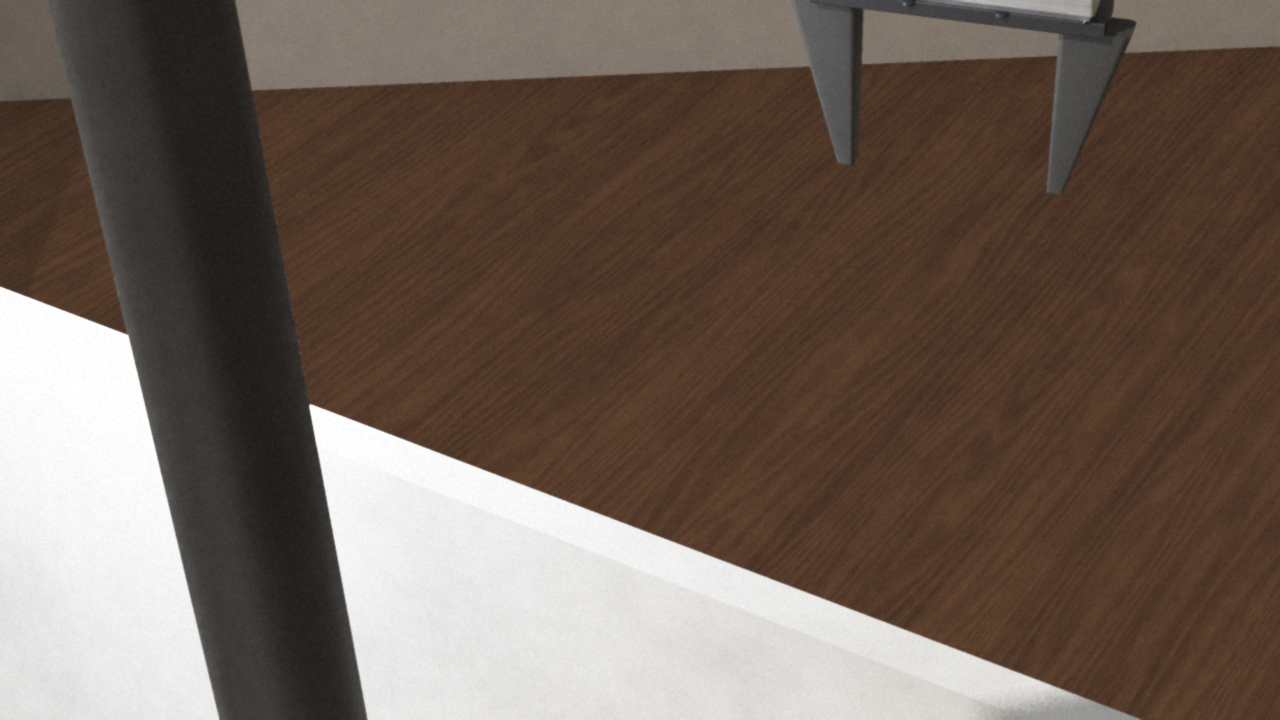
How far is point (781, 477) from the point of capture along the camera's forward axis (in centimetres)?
301.3

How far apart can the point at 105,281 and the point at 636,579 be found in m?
2.486

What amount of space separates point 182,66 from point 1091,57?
45.8 cm

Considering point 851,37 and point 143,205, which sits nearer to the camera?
point 143,205

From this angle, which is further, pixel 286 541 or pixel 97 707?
pixel 97 707

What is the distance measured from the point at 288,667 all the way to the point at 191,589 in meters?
0.033

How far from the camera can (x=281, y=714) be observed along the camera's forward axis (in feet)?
2.358

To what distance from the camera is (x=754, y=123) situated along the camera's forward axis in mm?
3726

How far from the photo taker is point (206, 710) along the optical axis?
108.4 centimetres

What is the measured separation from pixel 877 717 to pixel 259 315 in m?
0.335

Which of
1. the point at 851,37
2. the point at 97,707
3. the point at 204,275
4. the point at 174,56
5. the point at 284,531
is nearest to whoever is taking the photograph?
the point at 174,56

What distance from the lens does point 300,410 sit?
66.6 centimetres

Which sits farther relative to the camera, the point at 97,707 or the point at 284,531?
the point at 97,707

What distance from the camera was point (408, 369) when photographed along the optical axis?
10.405 feet

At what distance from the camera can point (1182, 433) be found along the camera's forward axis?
3116 millimetres

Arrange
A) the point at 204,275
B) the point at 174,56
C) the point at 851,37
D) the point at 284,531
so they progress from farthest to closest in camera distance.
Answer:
the point at 851,37, the point at 284,531, the point at 204,275, the point at 174,56

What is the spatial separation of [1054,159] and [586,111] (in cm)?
277.4

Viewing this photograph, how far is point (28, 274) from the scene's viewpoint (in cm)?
332.1

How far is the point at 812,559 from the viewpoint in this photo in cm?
288.6

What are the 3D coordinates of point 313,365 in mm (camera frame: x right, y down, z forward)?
(-387, 7, 3171)

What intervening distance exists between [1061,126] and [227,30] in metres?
0.458

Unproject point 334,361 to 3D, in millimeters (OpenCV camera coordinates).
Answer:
(-363, 2, 3180)

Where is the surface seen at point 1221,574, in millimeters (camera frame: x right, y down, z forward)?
(628, 232, 2890)
